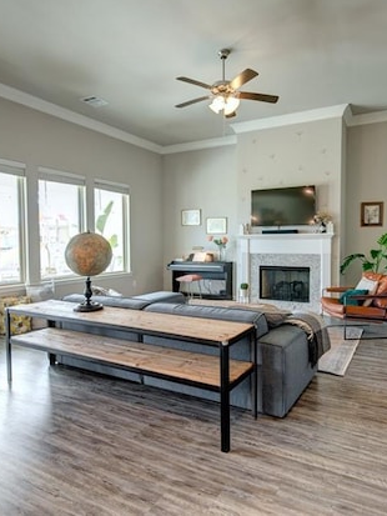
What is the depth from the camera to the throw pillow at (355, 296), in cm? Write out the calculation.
Edge pixels: (339, 298), (365, 300)
Real span across the line of sight ~ 32.4 cm
Span in pixels = sqrt((365 - 339)**2 + (300 - 298)**2) = 26 px
Focal length ~ 350 px
Distance from the camera = focal length * real span / span in pixels = 350 * 32.4 / 26 = 436.2 cm
